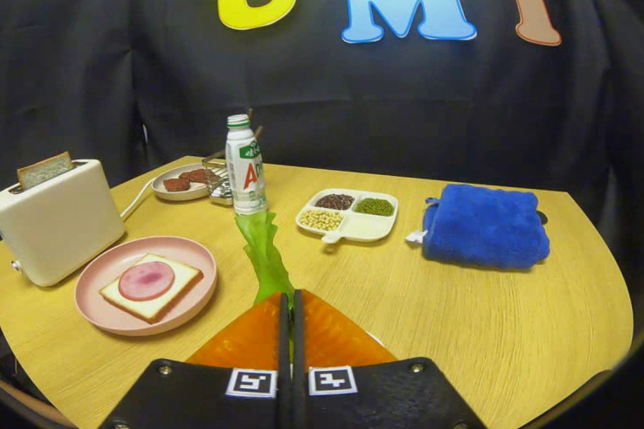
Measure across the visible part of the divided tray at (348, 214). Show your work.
Real span ≈ 17.4 cm
Opposite edges: (296, 216), (397, 216)
Span in pixels = 397 - 296 = 101 px
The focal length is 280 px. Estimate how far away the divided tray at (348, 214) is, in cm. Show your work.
Depth = focal length × real span / span in pixels = 280 × 17.4 / 101 = 48.2 cm
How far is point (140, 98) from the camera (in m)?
1.020
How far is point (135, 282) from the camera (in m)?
0.303
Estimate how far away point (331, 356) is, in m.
0.080
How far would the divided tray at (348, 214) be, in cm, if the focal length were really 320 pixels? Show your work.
Depth = focal length × real span / span in pixels = 320 × 17.4 / 101 = 55.1 cm
